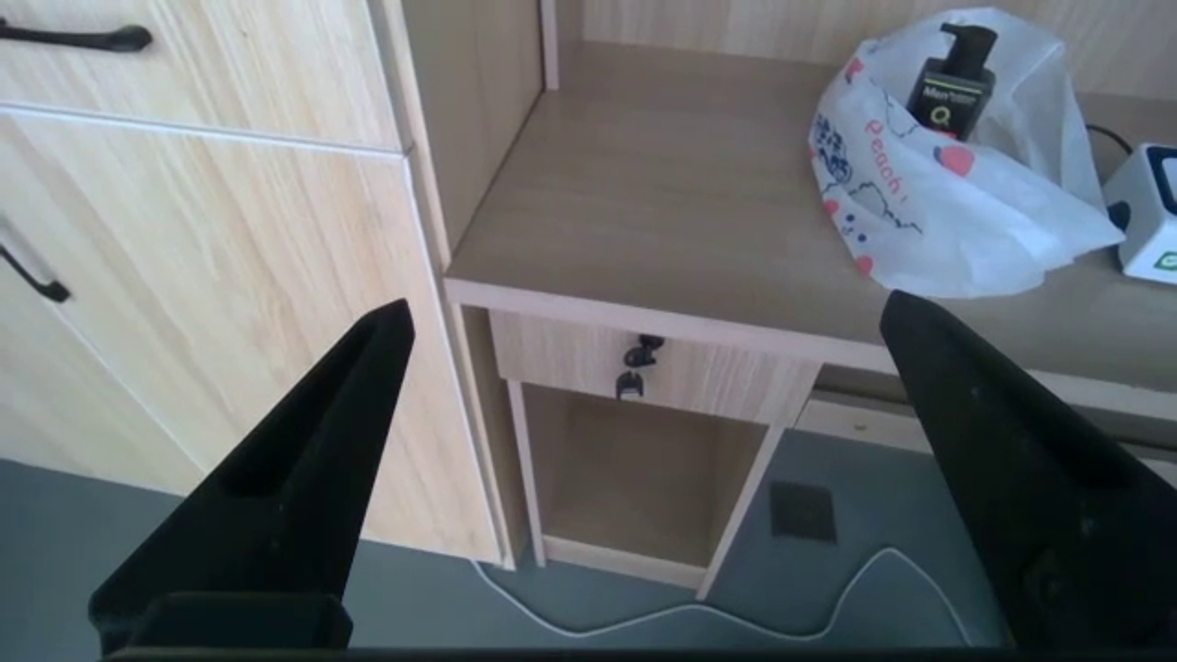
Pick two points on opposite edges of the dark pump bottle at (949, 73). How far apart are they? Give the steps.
Real size ≈ 5.8 cm
Endpoints: (926, 63), (990, 92)
Size in pixels = √((990 − 926)² + (92 − 63)²) = 70 px
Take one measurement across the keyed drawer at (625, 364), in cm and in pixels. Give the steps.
Real size ≈ 27.2 cm
Endpoints: (495, 342), (805, 395)
Size in pixels = √((805 − 495)² + (395 − 342)²) = 314 px
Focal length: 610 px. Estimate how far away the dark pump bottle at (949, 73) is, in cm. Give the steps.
Depth = focal length × real size ÷ size in pixels = 610 × 5.8 ÷ 70 = 50.5 cm
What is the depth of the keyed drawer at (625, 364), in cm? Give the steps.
Depth = focal length × real size ÷ size in pixels = 610 × 27.2 ÷ 314 = 52.8 cm
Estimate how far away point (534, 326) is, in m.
0.51
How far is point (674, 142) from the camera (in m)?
0.60
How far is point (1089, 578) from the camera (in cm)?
7.5
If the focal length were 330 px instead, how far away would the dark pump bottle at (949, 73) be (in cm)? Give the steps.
Depth = focal length × real size ÷ size in pixels = 330 × 5.8 ÷ 70 = 27.3 cm
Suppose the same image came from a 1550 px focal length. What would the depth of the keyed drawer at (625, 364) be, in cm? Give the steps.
Depth = focal length × real size ÷ size in pixels = 1550 × 27.2 ÷ 314 = 134.3 cm
